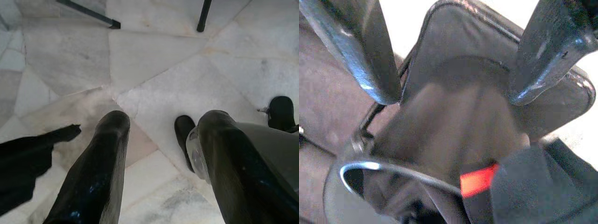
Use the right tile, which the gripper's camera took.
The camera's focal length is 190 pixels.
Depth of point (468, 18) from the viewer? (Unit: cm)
Point (468, 18) sits about 31.5 cm away.

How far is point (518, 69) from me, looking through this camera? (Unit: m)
That's 0.090 m.

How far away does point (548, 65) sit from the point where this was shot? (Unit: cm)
Roughly 6.6 cm.

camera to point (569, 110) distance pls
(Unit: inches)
The depth is 14.9 in.

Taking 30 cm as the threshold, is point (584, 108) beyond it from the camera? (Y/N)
Y

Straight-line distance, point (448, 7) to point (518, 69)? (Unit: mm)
Roughly 276 mm in a straight line.

